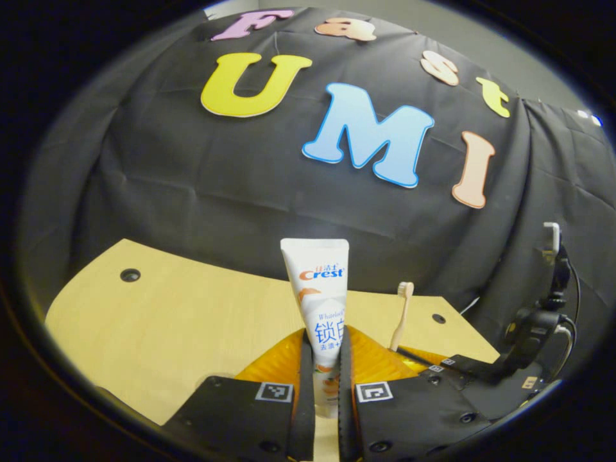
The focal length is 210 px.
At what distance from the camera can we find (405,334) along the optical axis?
424 mm

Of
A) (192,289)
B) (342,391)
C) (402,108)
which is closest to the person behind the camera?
(342,391)

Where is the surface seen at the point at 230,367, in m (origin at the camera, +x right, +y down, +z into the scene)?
(-0.147, 0.275, 0.272)

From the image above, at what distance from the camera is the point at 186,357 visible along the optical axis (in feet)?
0.847

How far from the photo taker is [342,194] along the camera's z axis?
0.652 meters

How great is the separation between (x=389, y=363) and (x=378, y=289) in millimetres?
762

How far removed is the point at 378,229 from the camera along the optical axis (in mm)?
691

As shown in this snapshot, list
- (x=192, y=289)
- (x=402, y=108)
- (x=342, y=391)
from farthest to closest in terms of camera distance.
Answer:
1. (x=402, y=108)
2. (x=192, y=289)
3. (x=342, y=391)

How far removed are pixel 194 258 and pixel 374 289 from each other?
28.53 inches

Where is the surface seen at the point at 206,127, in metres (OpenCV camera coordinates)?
(-0.361, -0.407, 0.568)

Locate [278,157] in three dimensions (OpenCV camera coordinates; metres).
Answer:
(-0.098, -0.265, 0.614)

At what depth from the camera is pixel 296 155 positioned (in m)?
0.613

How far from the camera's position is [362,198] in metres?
0.657

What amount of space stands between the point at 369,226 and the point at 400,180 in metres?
0.215

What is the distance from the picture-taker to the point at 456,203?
0.655m

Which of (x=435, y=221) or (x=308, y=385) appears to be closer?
(x=308, y=385)

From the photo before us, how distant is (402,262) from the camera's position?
735mm

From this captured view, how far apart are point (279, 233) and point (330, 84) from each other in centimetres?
62.4

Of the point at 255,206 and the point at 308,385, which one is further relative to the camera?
the point at 255,206

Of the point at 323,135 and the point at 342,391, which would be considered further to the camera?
the point at 323,135

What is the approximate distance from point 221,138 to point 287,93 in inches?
10.98

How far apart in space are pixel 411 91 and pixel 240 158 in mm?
688

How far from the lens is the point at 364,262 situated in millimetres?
732
